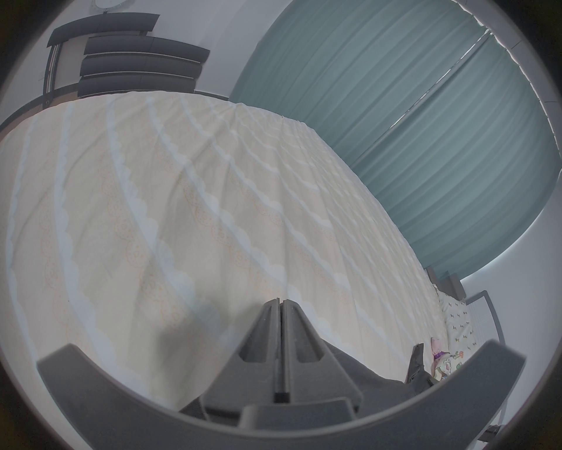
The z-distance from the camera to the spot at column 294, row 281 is 16.4 centimetres.
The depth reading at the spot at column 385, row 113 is 88.7 centimetres.
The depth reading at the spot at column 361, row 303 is 21.2 centimetres.
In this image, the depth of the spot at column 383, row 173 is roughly 108.9 centimetres.
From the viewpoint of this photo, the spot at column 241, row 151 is 26.2 centimetres away.
